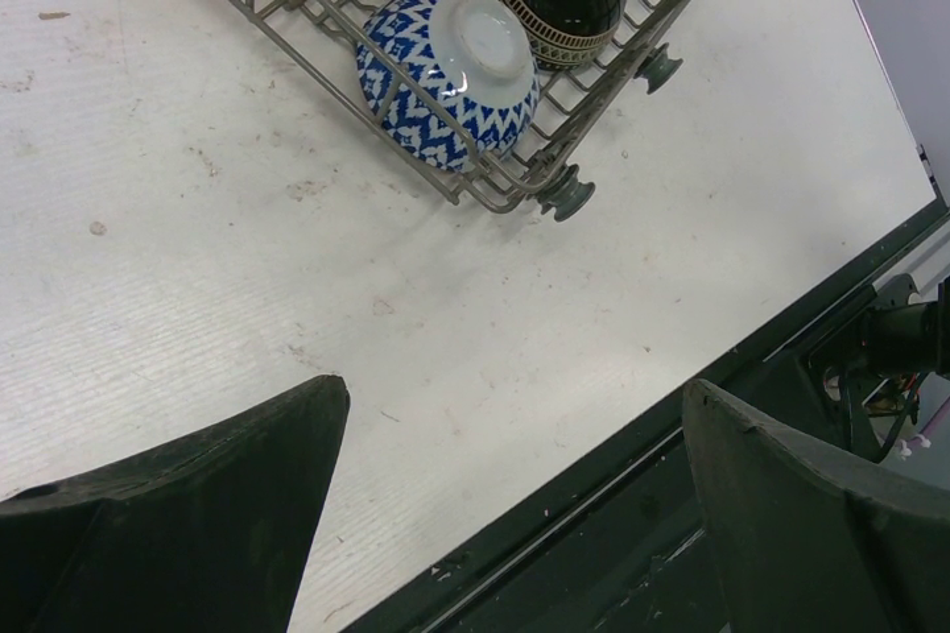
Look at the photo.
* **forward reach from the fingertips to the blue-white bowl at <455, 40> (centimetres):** 23
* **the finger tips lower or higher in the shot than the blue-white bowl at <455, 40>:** lower
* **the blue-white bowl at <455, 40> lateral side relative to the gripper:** left
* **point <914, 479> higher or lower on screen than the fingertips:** lower
